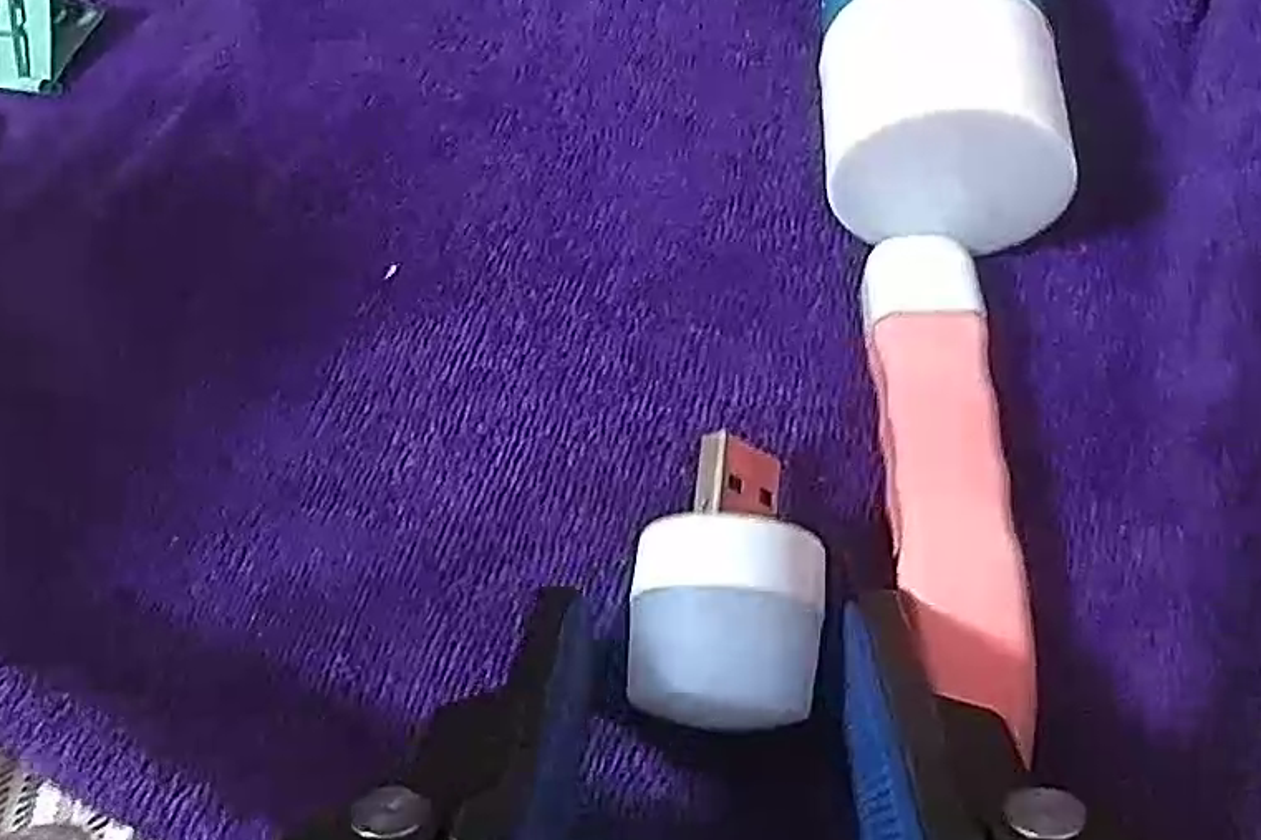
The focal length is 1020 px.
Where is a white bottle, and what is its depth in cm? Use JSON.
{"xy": [938, 30], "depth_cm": 13.1}
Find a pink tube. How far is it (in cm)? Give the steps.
Pixel: (951, 492)
Opposite edges: (885, 508), (1011, 489)
Size in pixels = sqrt((1011 - 885)**2 + (508 - 489)**2) = 127 px
Real size ~ 1.6 cm
Depth = focal length * real size / size in pixels = 1020 * 1.6 / 127 = 12.9 cm
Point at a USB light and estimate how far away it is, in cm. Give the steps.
Pixel: (723, 618)
Opposite edges: (633, 571), (827, 597)
Size in pixels = sqrt((827 - 633)**2 + (597 - 571)**2) = 196 px
Real size ~ 2.2 cm
Depth = focal length * real size / size in pixels = 1020 * 2.2 / 196 = 11.4 cm
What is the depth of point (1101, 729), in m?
0.114
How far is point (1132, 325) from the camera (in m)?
0.146
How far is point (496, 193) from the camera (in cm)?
17.0
